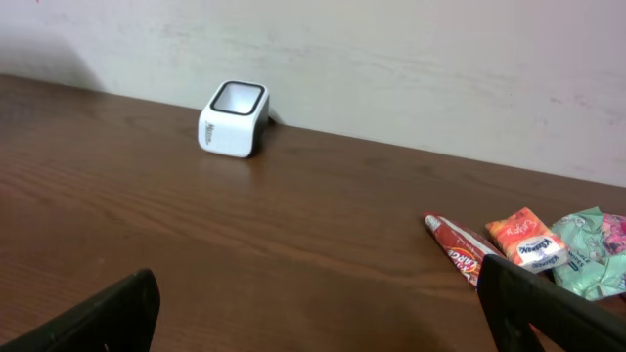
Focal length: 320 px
Could you check which is nearer to the camera, the surface at 257,228 or the surface at 398,16?
The surface at 257,228
I'd like to know the distance between the surface at 257,228 and the surface at 359,95. [centimetres] No need to be exact. Don't use digits.
Thirty-three centimetres
How far off is the surface at 66,198 from whoever took this picture? [centimetres] No need to be exact. Don't use digits.
Thirty-seven centimetres
How far does the surface at 166,272 lie from the point of view of this shot? [centimetres] No need to be exact. Don't use digits.
Thirty centimetres
What is the Euclidean distance between the surface at 66,198 and the surface at 398,16? [centimetres] No need to be exact. Don't use digits.
Fifty-three centimetres
Checking: how far is the surface at 278,222 from my camera right now? [centimetres] No need to be exact. Don't use digits.
Thirty-eight centimetres
What is the distance between the camera and the surface at 359,95? [centimetres] No need to be exact. Don't use digits.
Fifty-eight centimetres
Work out how far the surface at 278,222 is from the surface at 23,127. [centimetres] No need to be exact. Don't use digits.
Forty-six centimetres
